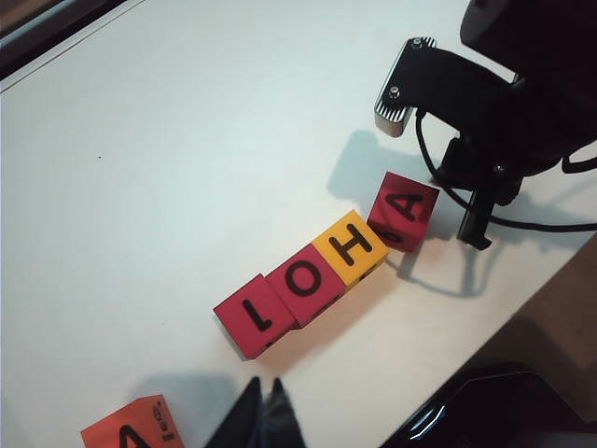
### How wide do my fingers need to spread to hold the yellow block near (x=349, y=245)? Use cm. No need to be exact. Write numbers in words.
five centimetres

### Give me the depth of the red block near (x=405, y=203). Use cm. No need to be exact. Write numbers in words.
thirty-eight centimetres

